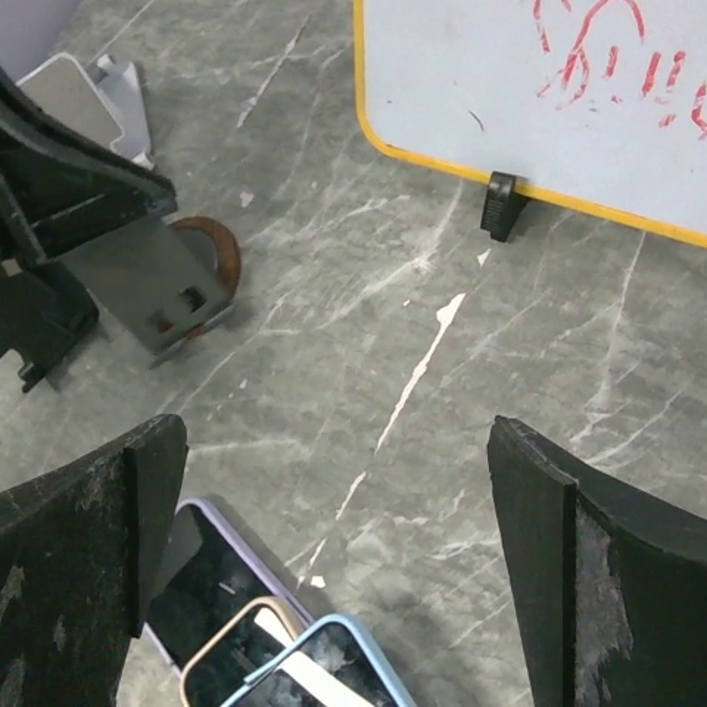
Interpolating halfway from the purple-cased phone toward the dark grey bracket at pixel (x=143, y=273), is the new point to the left or right of where you started? left
Which side of the dark grey bracket, right or left in the camera view, faces away from the purple-cased phone? left
